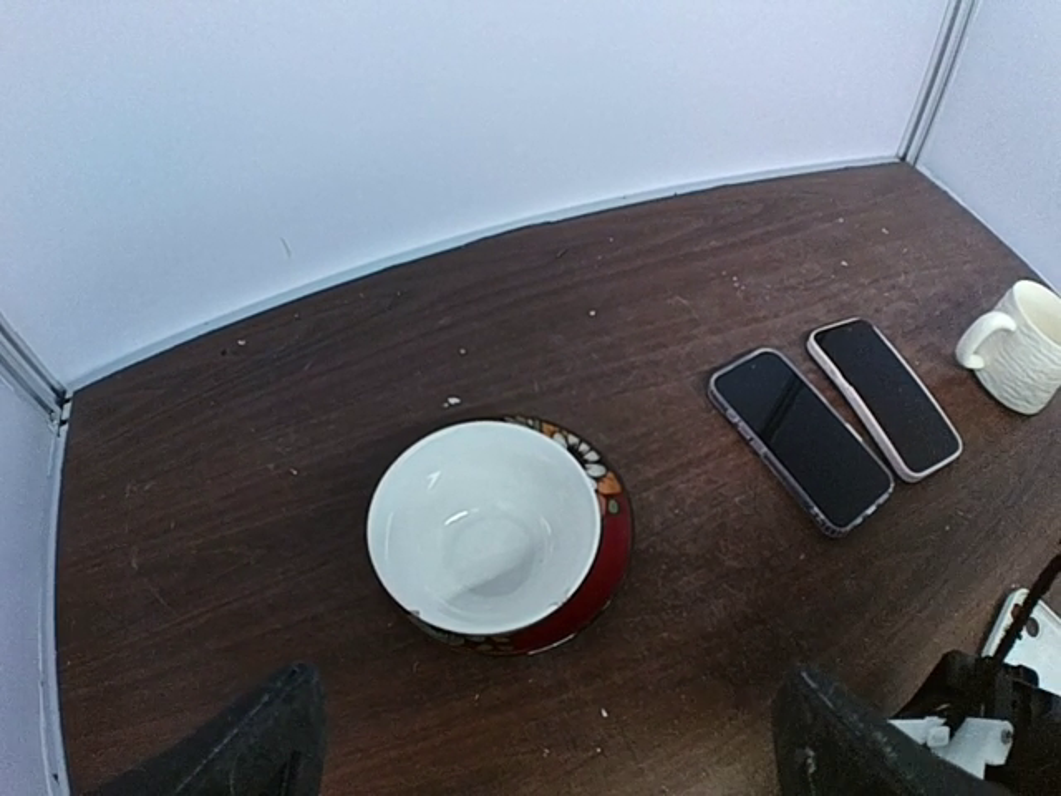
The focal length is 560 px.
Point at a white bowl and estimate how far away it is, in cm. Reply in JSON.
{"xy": [484, 514], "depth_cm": 31.7}
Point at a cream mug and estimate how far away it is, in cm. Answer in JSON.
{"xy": [1012, 347], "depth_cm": 36.6}
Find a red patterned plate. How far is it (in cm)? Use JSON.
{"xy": [620, 539], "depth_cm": 31.8}
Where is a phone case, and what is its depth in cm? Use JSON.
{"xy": [723, 407], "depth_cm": 39.2}
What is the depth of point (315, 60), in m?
0.353
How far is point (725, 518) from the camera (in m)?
0.347
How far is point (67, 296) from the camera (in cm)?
38.1
